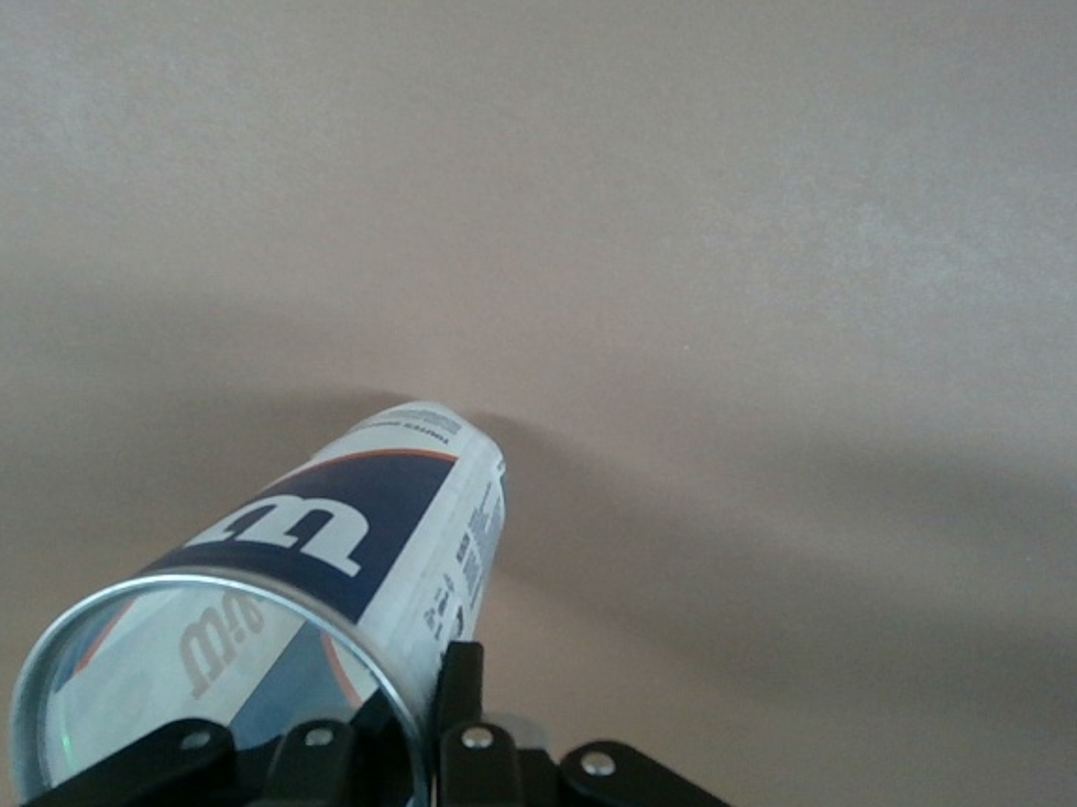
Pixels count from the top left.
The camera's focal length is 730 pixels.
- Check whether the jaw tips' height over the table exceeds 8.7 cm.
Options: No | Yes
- Yes
